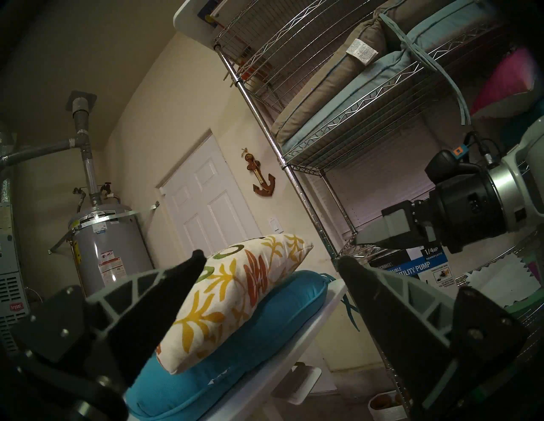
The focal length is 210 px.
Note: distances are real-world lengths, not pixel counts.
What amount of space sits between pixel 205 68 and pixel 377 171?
1461mm

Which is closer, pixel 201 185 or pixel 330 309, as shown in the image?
pixel 330 309

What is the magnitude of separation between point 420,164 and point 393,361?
1.145 metres

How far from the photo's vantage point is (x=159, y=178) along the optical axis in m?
1.851

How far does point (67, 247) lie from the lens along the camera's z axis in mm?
1655

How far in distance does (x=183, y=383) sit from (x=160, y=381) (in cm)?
2.8

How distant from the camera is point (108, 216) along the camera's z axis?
168.2 centimetres

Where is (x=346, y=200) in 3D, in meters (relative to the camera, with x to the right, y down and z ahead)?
(0.428, -0.048, 1.153)

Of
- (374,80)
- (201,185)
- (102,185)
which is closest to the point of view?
(374,80)

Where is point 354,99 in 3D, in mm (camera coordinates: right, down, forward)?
(243, -318, 565)

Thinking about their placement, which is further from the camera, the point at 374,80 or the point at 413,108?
the point at 413,108

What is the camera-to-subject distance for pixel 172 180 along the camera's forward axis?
180.6 cm

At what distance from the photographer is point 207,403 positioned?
0.688ft

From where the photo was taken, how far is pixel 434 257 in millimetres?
500

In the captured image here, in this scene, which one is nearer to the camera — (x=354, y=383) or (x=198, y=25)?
(x=198, y=25)

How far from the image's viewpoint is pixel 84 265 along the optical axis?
1.475 metres

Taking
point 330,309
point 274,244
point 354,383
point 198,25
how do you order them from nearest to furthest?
point 274,244, point 330,309, point 198,25, point 354,383

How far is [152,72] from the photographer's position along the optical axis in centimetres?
185.6

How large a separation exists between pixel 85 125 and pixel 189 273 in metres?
2.494

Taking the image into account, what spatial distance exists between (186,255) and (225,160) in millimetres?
926

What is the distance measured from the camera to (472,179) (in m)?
0.178

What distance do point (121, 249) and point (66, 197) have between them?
108.6cm

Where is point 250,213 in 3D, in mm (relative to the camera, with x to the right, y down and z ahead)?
(-134, 28, 1380)
